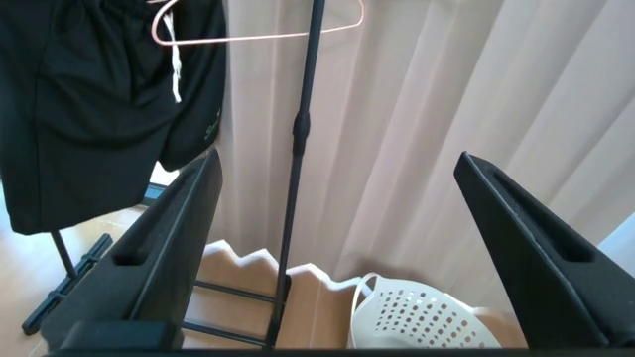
Q: What's the distance to pixel x=65, y=120 from the camera position?
[1] 53.6 cm
[2] 12.9 cm
[3] 6.3 cm
[4] 26.3 cm
A: 1
Q: How far back from the lens is pixel x=341, y=207?
[1] 163.4 cm
[2] 344.2 cm
[3] 237.1 cm
[4] 112.5 cm
A: 4
Q: farther from camera: pixel x=308, y=256 than pixel x=213, y=110?
[1] No
[2] Yes
A: 2
